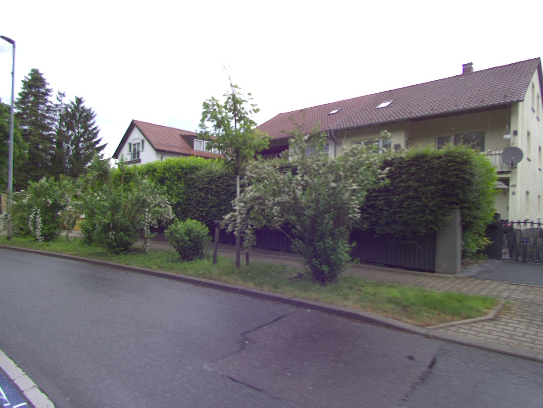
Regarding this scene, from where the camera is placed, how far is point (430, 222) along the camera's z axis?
718 cm

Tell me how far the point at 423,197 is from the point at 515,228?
14.6 ft

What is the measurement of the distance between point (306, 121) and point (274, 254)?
237 inches

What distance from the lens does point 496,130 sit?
1608cm

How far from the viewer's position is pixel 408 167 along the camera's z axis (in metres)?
7.58

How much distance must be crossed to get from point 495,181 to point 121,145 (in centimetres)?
3940

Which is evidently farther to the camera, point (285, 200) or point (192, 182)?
point (192, 182)

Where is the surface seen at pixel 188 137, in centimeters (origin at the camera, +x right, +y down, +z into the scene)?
(-936, -728, 3886)

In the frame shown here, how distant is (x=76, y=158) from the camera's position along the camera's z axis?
134 ft

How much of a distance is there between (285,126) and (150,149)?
33482 mm

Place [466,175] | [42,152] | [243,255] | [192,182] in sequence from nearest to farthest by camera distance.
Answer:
1. [466,175]
2. [243,255]
3. [192,182]
4. [42,152]

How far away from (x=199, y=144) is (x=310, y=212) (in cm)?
3514

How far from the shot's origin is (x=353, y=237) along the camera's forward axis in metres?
6.13

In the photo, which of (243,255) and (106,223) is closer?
(106,223)

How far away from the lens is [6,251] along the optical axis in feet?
41.0

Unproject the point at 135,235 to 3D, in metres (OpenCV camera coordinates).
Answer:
(-4.21, 0.94, 10.66)

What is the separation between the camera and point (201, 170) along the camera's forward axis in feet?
42.6

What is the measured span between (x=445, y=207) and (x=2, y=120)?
2893cm

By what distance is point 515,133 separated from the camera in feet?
48.1

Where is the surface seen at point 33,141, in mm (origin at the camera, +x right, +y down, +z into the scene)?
(-25298, -6368, 36405)

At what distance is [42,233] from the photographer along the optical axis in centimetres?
1382

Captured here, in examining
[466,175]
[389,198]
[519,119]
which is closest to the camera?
[466,175]

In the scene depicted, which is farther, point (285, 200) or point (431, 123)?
point (431, 123)
